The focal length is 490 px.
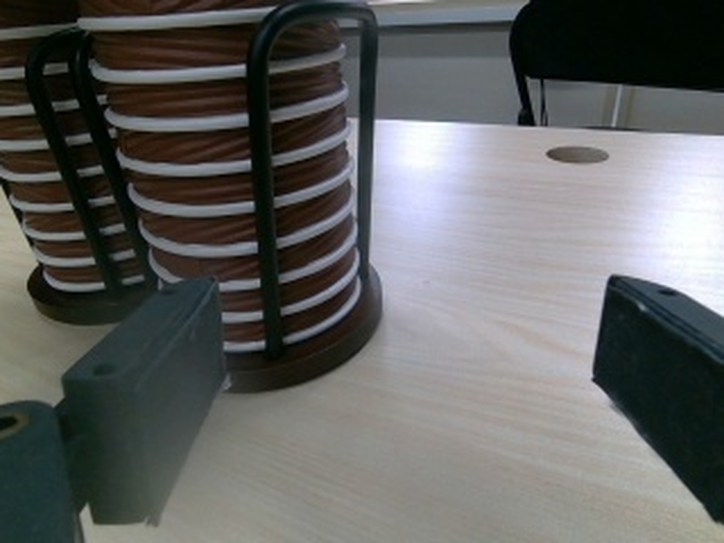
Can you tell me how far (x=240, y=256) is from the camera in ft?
0.570

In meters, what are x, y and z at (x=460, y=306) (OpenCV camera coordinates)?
(0.047, 0.017, 0.235)

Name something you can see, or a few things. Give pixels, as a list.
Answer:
- black wire cup holder (277,193)

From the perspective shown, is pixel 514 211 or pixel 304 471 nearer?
pixel 304 471

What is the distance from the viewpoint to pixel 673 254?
0.262m

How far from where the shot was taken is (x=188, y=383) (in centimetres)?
8.4

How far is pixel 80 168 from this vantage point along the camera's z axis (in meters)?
0.215

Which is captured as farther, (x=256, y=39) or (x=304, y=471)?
(x=304, y=471)

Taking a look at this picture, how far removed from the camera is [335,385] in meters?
0.195

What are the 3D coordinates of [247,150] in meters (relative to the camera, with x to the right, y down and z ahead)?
(-0.036, -0.039, 0.157)

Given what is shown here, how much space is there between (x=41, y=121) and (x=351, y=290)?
0.142 meters

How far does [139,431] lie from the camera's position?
0.223 feet

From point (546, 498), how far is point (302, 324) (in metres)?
0.104

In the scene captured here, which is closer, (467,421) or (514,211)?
(467,421)

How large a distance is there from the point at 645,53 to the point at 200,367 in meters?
1.006

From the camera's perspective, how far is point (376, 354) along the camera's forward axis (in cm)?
20.9

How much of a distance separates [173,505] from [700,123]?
64.25 inches

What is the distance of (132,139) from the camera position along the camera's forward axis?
0.536ft
